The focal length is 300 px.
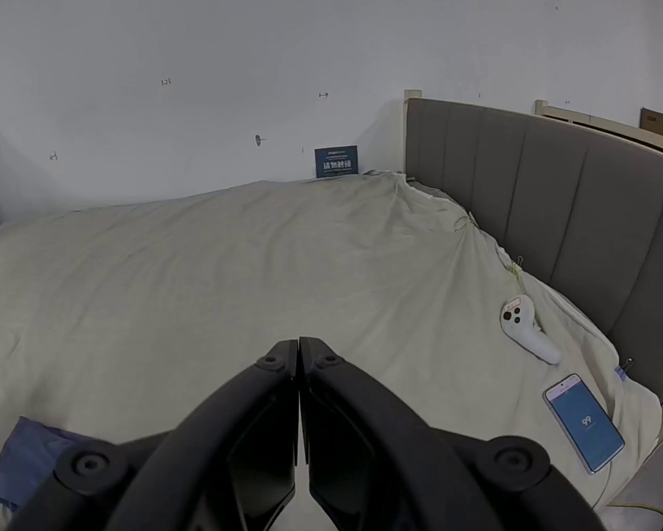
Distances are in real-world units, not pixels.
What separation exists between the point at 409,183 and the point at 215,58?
2.781 feet

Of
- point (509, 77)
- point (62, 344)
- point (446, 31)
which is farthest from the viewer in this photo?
point (509, 77)

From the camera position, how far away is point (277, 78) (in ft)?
3.09

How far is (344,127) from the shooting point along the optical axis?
109.3cm

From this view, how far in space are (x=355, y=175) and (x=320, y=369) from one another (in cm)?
111.2

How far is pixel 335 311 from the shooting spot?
506 millimetres

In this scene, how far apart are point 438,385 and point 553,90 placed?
170.4 centimetres

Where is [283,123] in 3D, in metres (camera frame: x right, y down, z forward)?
(-0.179, -0.541, 1.041)

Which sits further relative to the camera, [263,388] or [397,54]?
[397,54]

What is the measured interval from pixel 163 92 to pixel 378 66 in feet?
2.82

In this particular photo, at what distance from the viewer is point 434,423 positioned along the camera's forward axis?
33.5 cm

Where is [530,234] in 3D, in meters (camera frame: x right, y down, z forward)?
(0.402, -0.044, 0.515)

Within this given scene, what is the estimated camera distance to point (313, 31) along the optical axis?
2.839 ft

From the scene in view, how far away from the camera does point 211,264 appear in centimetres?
63.2

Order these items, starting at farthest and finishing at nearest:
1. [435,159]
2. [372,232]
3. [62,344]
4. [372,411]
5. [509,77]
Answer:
[509,77], [435,159], [372,232], [62,344], [372,411]

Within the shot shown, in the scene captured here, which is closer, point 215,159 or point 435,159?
point 435,159

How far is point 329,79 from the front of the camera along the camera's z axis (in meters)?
0.98

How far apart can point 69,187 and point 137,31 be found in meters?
0.77

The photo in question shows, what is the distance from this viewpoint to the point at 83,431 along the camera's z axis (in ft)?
0.93

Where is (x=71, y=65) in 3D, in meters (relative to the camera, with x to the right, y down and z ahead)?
(-1.068, -0.771, 0.691)

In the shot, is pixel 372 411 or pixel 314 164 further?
pixel 314 164

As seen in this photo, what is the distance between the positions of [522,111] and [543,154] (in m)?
1.10

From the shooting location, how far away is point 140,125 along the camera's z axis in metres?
0.92
